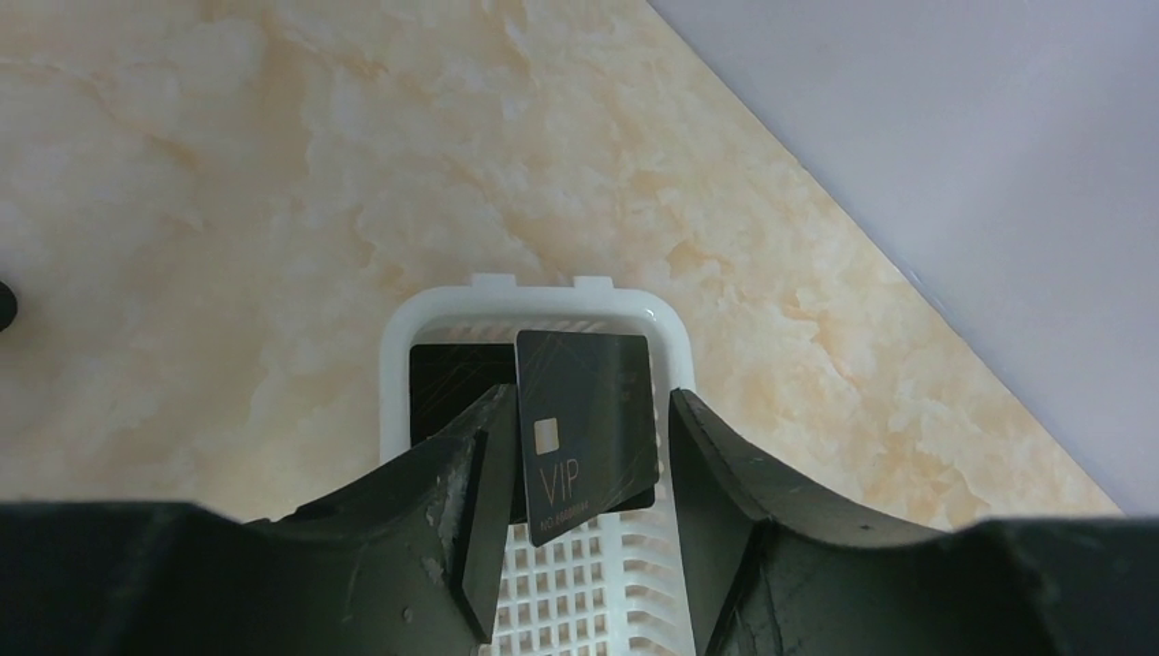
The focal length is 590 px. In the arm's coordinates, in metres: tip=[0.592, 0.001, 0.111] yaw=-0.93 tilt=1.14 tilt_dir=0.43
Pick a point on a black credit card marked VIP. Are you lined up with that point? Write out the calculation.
Black credit card marked VIP: pixel (588, 424)
Going straight down, the gripper lands at: (546, 414)
Error right in the picture ~ 0.016 m
Error up in the picture ~ -0.002 m
Picture right, in the arm's axes = (cos(yaw), sin(yaw)) = (cos(-0.93), sin(-0.93)) = (0.598, -0.802)
Picture up, in the arm's axes = (-sin(yaw), cos(yaw)) = (0.802, 0.598)
Move = error right * picture right + error up * picture up = 0.016 * (0.598, -0.802) + (-0.002) * (0.802, 0.598) = (0.008, -0.014) m
New position = tip + move = (0.592, 0.001) + (0.008, -0.014) = (0.600, -0.013) m
Length of the move = sqrt(0.008**2 + (-0.014)**2) = 0.016 m
Lined up (within 0.02 m)? 0.016 < 0.02, so yes
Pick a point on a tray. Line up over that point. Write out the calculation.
Tray: pixel (547, 293)
Going straight down, the gripper lands at: (546, 414)
Error right in the picture ~ 0.005 m
Error up in the picture ~ 0.042 m
Picture right, in the arm's axes = (cos(yaw), sin(yaw)) = (cos(-0.93), sin(-0.93)) = (0.598, -0.802)
Picture up, in the arm's axes = (-sin(yaw), cos(yaw)) = (0.802, 0.598)
Move = error right * picture right + error up * picture up = 0.005 * (0.598, -0.802) + 0.042 * (0.802, 0.598) = (0.037, 0.021) m
New position = tip + move = (0.592, 0.001) + (0.037, 0.021) = (0.629, 0.022) m
Length of the move = sqrt(0.037**2 + 0.021**2) = 0.043 m
Lined up before the move (within 0.02 m)? 0.043 >= 0.02, so no
